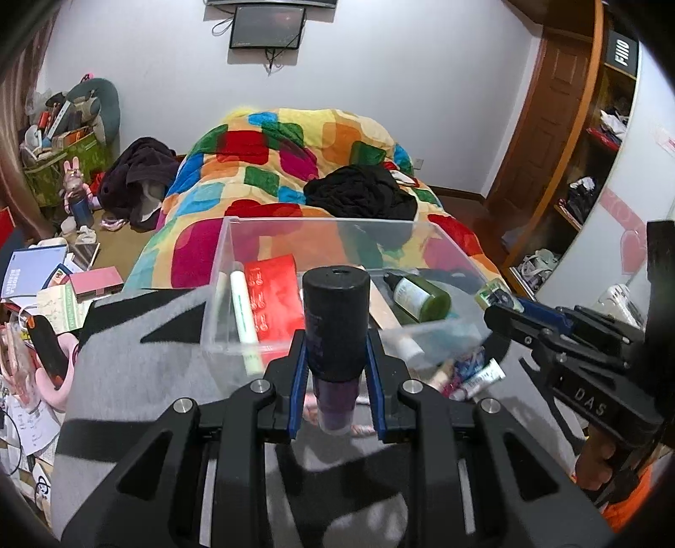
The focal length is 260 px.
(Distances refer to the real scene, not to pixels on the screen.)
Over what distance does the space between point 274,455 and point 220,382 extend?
6.6 centimetres

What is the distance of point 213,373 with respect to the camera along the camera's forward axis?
0.146 meters

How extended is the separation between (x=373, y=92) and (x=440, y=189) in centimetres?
110.0

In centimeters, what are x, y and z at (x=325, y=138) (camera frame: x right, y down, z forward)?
(-3.9, -44.1, 77.1)

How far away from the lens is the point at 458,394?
198 mm

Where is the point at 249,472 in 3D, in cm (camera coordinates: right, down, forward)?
(-2.0, 4.5, 4.3)

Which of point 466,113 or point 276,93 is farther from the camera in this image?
point 466,113

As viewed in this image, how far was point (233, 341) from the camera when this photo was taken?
0.212 m

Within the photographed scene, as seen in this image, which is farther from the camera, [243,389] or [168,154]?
[168,154]

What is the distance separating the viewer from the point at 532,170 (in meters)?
1.556

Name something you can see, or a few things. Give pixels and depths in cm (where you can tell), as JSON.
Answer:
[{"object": "green bottle", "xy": [422, 295], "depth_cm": 23.9}, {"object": "black cap", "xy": [335, 321], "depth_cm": 8.9}, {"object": "clear plastic box", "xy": [270, 236]}, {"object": "white tube", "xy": [244, 316], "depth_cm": 21.0}, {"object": "red packet", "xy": [272, 295], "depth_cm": 24.2}]

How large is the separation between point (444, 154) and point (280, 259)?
6.910 feet

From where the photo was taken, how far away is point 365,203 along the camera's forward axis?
0.653 m

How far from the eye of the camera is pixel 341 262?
315 mm

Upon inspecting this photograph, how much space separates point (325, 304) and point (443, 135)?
2157 millimetres

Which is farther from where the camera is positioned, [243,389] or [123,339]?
[123,339]

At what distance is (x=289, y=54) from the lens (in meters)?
1.102

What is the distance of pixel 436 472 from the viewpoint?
42mm
